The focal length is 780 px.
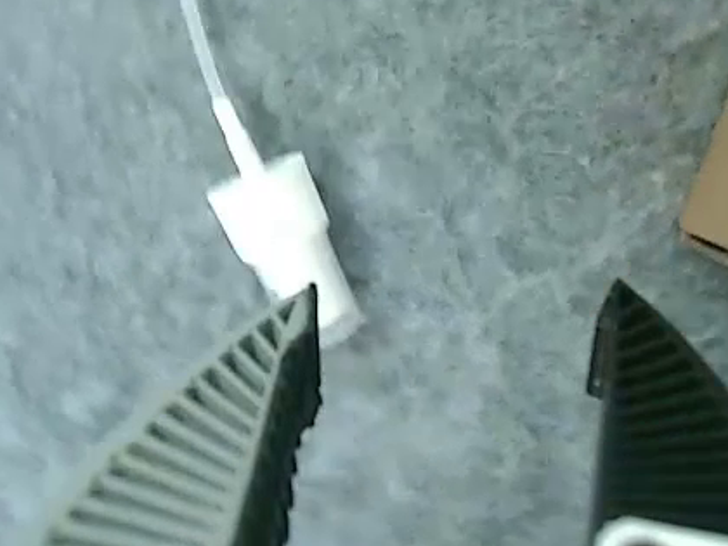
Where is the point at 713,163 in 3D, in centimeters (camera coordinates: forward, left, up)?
(16.8, -7.7, 2.4)

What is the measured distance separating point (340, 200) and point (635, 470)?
10.5 centimetres

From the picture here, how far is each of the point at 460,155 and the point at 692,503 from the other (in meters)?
0.105

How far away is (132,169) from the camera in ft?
0.596

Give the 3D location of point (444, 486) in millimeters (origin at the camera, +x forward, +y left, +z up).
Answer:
(198, -20, -53)

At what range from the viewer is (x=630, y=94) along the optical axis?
6.70 inches

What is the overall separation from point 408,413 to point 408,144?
0.066 meters

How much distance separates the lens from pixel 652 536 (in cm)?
7.7

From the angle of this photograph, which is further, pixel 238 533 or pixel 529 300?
pixel 529 300

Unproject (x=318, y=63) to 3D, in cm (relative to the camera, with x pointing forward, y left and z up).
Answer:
(17.3, 1.0, 4.7)

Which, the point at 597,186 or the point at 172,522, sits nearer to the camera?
the point at 172,522

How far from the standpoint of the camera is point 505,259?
18.2 cm

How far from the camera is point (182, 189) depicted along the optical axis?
0.182 m

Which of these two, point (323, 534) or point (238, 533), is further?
point (323, 534)

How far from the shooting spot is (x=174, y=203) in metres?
0.183

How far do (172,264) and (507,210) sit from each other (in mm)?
79

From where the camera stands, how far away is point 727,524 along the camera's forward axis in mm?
83

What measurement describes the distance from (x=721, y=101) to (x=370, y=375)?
10.3 centimetres

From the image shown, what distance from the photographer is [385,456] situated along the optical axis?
197mm

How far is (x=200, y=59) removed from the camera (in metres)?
0.174

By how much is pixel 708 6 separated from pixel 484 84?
5.1 cm
